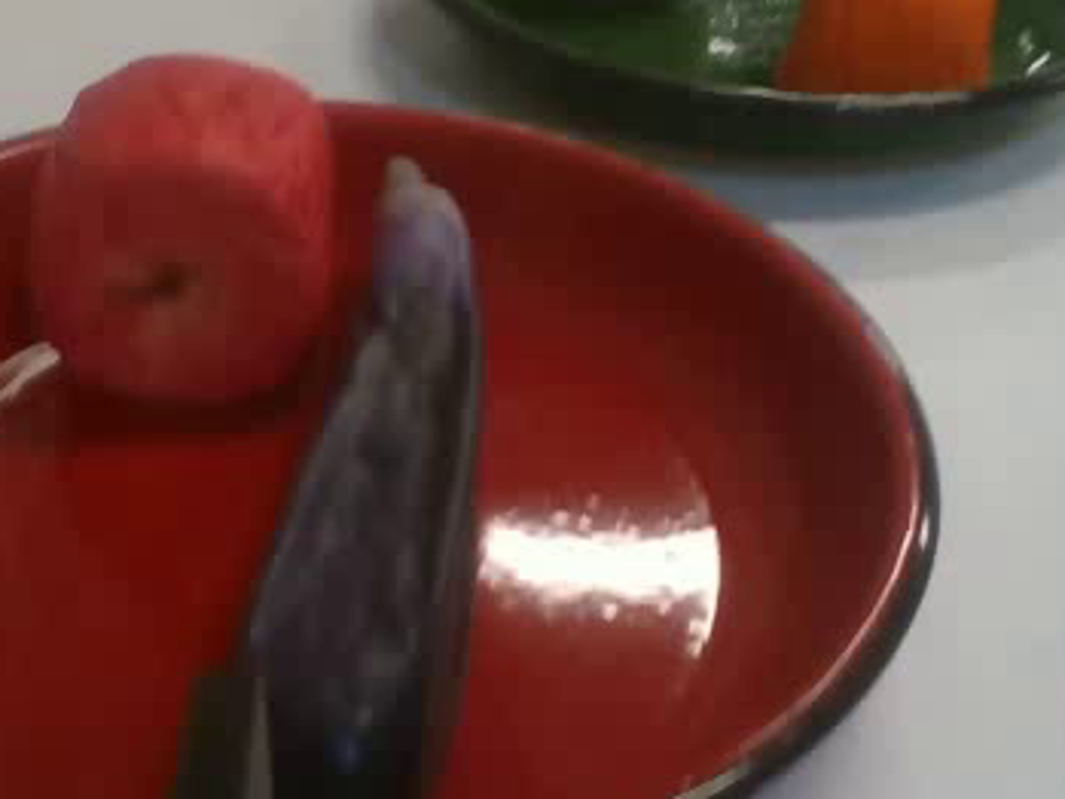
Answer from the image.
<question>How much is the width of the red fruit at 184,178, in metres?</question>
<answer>about 0.062 metres</answer>
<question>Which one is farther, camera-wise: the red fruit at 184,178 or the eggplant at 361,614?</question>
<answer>the red fruit</answer>
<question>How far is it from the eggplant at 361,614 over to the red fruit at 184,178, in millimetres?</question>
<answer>about 111 millimetres</answer>
